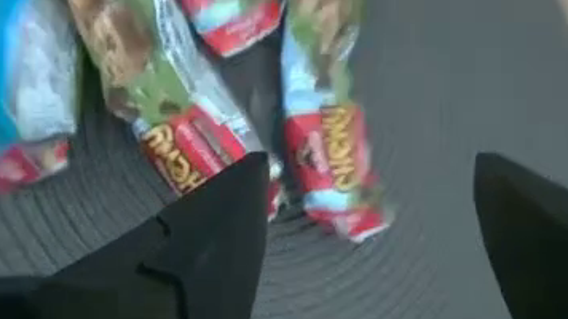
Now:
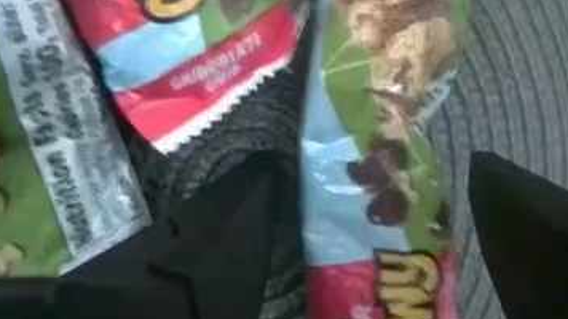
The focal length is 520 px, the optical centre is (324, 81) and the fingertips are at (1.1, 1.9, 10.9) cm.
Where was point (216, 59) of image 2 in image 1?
[245, 22]
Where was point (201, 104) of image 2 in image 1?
[239, 41]
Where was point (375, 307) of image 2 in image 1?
[321, 132]
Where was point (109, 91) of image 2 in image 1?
[198, 34]
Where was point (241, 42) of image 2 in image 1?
[256, 15]
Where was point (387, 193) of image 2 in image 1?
[323, 78]
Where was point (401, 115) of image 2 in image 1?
[328, 43]
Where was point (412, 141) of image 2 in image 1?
[335, 55]
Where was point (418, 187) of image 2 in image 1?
[339, 76]
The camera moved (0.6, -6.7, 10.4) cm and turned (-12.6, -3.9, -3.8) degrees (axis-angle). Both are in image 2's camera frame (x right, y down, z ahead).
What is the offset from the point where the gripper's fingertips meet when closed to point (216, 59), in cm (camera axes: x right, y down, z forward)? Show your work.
Match in image 1: (245, 22)
Lens distortion: small
With the camera's turn undone = (245, 22) rotated by (12.6, 3.9, 3.8) degrees = (286, -102)
Shift in y = -102 - 59 = -161 px
Pixels from centre = -102 - 81 = -183 px
Depth = (focal length × move down - pixels from centre × move ahead) / shift = (520 × (-6.7) - (-183) × 10.4) / (-161) = (-3484 - (-1903.2)) / (-161) = -1580.8 / (-161) = 9.8 cm
Right of the camera = (x - centre x) × depth / focal length = (216 - 324) × 9.8 / 520 = -2.0 cm
Down from the camera = (y - centre y) × depth / focal length = (59 - 81) × 9.8 / 520 = -0.4 cm
From the fingertips = (right, down, depth) - fingertips = (-2.0, -0.4, 9.8) - (1.1, 1.9, 10.9) = (-3.1, -2.3, -1.1) cm
Between the fingers? no
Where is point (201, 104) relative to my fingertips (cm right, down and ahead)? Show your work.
Match in image 1: (239, 41)
Lens distortion: small
With the camera's turn undone = (239, 41) rotated by (12.6, 3.9, 3.8) degrees = (279, -82)
Shift in y = -82 - 104 = -186 px
Pixels from centre = -82 - 81 = -163 px
Depth = (focal length × move down - pixels from centre × move ahead) / shift = (520 × (-6.7) - (-163) × 10.4) / (-186) = (-3484 - (-1695.2)) / (-186) = -1788.8 / (-186) = 9.6 cm
Right of the camera = (x - centre x) × depth / focal length = (201 - 324) × 9.6 / 520 = -2.3 cm
Down from the camera = (y - centre y) × depth / focal length = (104 - 81) × 9.6 / 520 = 0.4 cm
From the fingertips = (right, down, depth) - fingertips = (-2.3, 0.4, 9.6) - (1.1, 1.9, 10.9) = (-3.4, -1.5, -1.3) cm
Between the fingers? maybe
